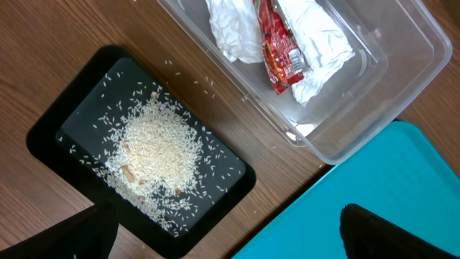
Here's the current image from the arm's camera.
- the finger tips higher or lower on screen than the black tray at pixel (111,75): lower
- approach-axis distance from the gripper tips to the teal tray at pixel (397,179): 23.8 centimetres
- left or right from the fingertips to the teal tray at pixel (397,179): right
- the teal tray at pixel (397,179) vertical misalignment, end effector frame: 17.0 centimetres down
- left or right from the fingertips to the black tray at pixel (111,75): left
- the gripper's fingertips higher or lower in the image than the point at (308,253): higher
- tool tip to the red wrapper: 26.7 centimetres
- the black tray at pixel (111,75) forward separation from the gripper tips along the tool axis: 26.0 centimetres
